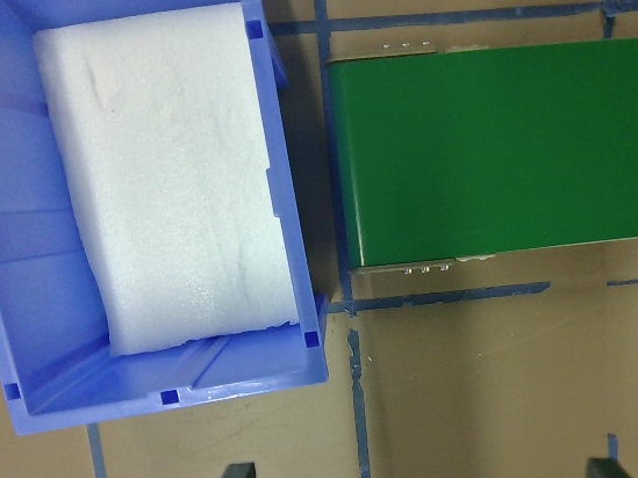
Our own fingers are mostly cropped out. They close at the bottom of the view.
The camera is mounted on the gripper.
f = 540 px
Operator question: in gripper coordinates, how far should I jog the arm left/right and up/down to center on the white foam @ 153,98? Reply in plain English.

It's 18.6 cm left and 16.9 cm up.

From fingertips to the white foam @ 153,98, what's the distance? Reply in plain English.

Approximately 37.4 cm.

